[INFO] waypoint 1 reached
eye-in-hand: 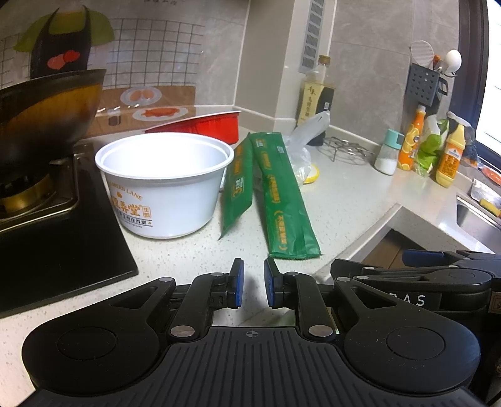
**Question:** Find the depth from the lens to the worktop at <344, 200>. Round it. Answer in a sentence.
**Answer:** The distance between the lens and the worktop at <344, 200> is 38 centimeters.

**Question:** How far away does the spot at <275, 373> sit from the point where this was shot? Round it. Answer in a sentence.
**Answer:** The image puts the spot at <275, 373> at a depth of 4 centimeters.

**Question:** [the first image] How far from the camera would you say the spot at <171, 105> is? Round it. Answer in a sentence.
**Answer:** Seen from the camera, the spot at <171, 105> lies at a depth of 60 centimeters.

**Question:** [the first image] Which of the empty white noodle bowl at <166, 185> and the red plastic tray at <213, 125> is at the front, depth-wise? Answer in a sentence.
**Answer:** In the depth comparison of the empty white noodle bowl at <166, 185> and the red plastic tray at <213, 125>, the closer one is the empty white noodle bowl.

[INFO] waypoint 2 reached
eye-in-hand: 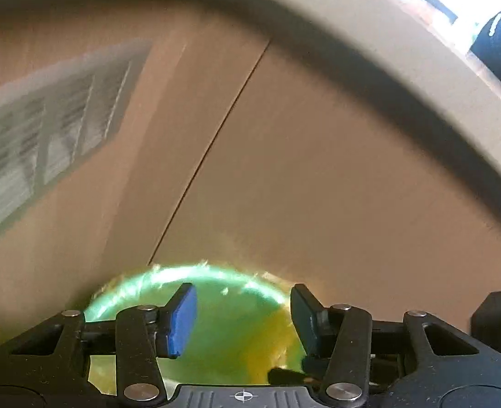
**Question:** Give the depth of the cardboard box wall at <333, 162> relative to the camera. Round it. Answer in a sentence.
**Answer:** In this image, the depth of the cardboard box wall at <333, 162> is roughly 27 centimeters.

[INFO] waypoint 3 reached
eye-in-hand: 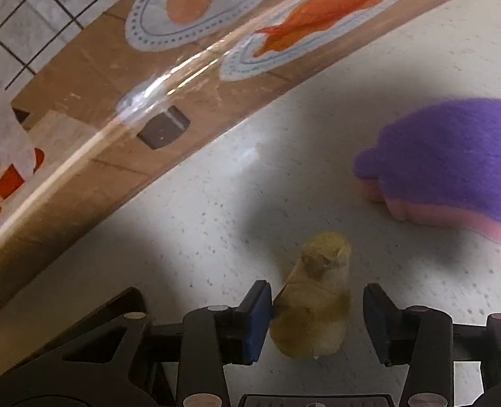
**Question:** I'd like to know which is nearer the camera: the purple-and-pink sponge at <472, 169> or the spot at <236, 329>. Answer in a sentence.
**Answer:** Looking at the purple-and-pink sponge at <472, 169> and the spot at <236, 329>, what sits nearer the lens is the spot at <236, 329>.

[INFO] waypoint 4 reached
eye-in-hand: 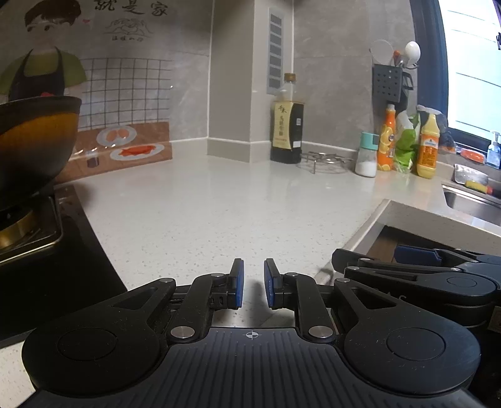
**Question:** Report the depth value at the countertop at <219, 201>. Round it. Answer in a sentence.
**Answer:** The depth of the countertop at <219, 201> is 37 centimeters.

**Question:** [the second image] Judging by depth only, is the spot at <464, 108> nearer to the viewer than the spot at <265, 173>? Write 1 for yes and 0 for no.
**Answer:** 1

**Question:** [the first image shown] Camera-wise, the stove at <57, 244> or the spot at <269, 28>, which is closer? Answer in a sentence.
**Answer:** Between the spot at <269, 28> and the stove at <57, 244>, the nearer to the camera turns out to be the stove at <57, 244>.

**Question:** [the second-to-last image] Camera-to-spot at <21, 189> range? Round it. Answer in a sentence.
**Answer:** The distance from the camera to the spot at <21, 189> is 25 centimeters.

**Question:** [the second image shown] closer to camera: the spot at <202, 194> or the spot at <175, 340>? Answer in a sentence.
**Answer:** Comparing the spot at <202, 194> with the spot at <175, 340>, the nearer to the camera is the spot at <175, 340>.

